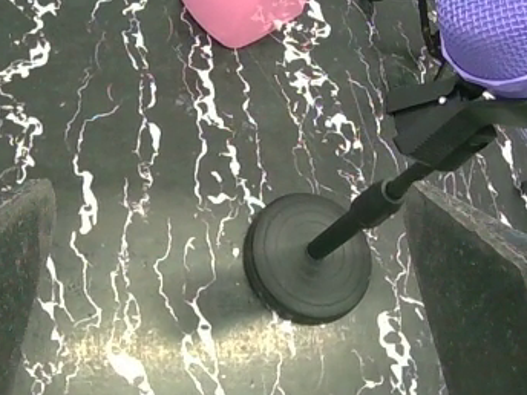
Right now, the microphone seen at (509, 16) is 12.2 cm from the gripper tips.
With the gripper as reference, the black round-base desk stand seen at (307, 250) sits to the right.
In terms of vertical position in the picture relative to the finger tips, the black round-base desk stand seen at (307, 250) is further down.
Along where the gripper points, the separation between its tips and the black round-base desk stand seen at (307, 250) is 15.4 cm.
